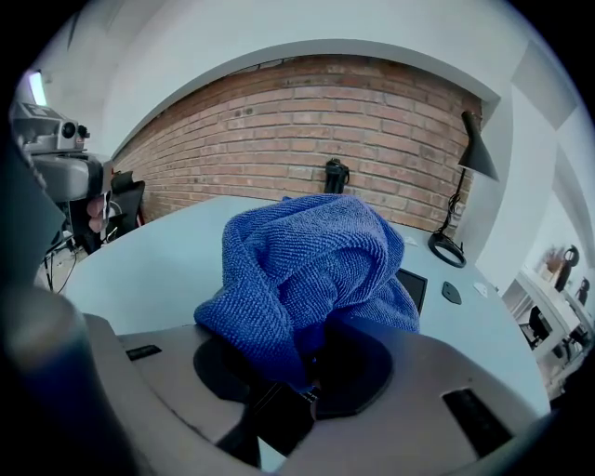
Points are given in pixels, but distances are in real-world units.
- line length the spot at pixel (192, 186) to the spot at pixel (341, 300): 115.4 cm
- the spot at pixel (358, 178) camera distance: 52.7 cm
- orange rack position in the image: not in this picture
- bunched blue terry cloth pixel: (306, 271)
